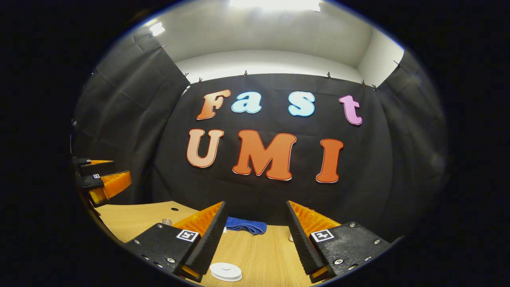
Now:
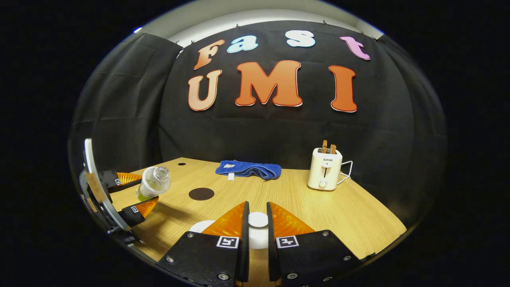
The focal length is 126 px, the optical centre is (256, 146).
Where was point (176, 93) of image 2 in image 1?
[175, 136]
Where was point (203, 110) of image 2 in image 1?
[201, 167]
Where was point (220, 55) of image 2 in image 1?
[224, 111]
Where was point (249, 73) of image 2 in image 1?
[249, 142]
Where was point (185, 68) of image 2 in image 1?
[189, 113]
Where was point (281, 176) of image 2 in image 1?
[266, 232]
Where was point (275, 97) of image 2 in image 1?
[269, 170]
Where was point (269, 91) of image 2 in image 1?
[264, 165]
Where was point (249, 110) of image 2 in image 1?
[244, 178]
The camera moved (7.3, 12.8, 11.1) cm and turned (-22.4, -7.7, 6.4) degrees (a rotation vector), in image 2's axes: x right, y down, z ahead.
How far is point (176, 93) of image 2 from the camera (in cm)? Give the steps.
In image 1: (175, 136)
Lens distortion: too large to triangulate
Estimated depth ≈ 74.5 cm
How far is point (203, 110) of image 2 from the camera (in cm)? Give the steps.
In image 1: (201, 167)
Lens distortion: too large to triangulate
Estimated depth ≈ 70.6 cm
